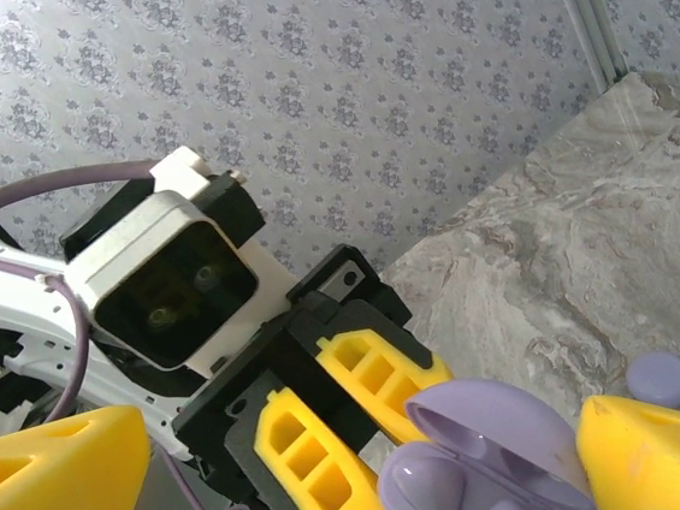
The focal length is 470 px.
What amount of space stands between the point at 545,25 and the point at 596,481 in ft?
2.71

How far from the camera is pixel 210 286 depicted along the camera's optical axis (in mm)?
146

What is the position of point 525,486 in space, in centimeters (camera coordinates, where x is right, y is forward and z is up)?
(4.1, 10.3, -5.1)

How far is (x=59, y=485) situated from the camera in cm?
7.1

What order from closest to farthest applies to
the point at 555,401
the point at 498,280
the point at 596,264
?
the point at 555,401
the point at 596,264
the point at 498,280

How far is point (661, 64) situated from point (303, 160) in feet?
1.89

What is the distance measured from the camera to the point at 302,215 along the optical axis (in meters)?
0.77

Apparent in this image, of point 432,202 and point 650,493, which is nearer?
point 650,493

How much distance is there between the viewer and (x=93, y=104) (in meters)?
0.64

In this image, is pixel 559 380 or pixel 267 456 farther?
pixel 559 380

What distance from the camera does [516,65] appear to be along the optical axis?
0.76m

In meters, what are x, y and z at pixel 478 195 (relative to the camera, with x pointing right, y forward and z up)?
(0.226, 0.757, 0.097)

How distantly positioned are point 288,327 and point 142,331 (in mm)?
49

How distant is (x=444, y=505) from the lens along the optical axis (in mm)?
104

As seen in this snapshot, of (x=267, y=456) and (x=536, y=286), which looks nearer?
(x=267, y=456)

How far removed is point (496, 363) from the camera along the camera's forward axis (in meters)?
0.51

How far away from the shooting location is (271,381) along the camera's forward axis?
0.16 metres

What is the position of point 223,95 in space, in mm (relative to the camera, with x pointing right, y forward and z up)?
(-166, 670, 228)

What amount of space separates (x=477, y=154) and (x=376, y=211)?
20.3 centimetres

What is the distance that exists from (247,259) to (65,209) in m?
0.64

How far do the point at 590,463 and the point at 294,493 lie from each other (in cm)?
7.7

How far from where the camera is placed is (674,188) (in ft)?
1.72

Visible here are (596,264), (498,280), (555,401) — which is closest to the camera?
(555,401)
